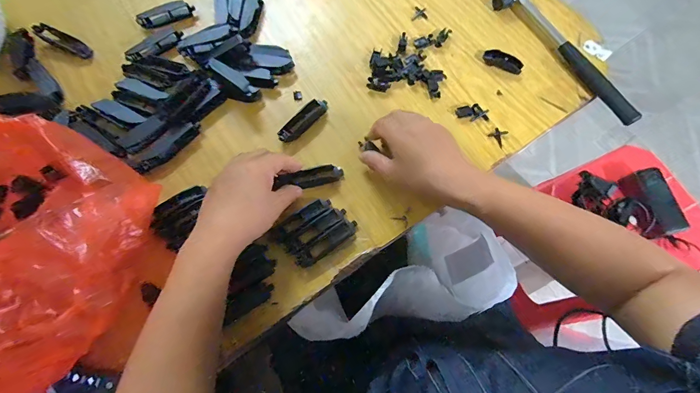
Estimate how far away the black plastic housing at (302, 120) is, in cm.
40.6
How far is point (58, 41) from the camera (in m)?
0.428
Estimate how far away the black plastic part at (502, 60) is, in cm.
43.6
